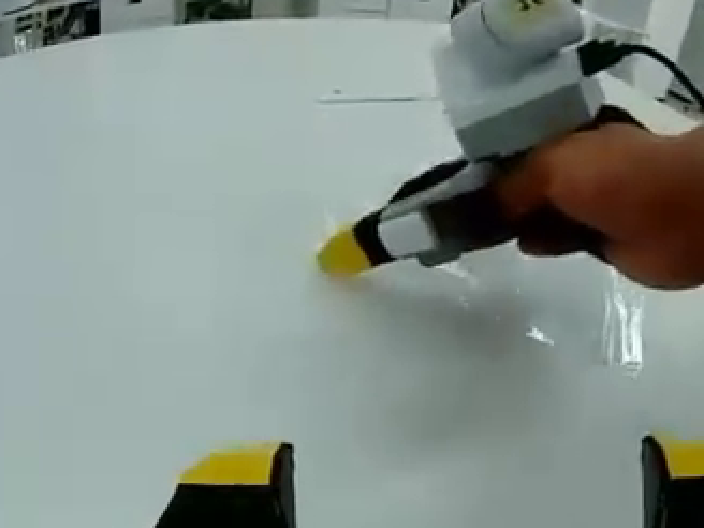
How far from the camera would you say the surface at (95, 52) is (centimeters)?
Approximately 75.4 cm
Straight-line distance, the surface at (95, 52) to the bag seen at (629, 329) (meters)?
Approximately 0.999 m
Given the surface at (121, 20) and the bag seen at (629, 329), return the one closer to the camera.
The bag seen at (629, 329)
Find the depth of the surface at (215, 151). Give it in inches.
Approximately 16.9 in
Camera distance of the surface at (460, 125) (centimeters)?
Approximately 20.1 cm
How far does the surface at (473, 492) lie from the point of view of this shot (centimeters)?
Approximately 18.7 cm
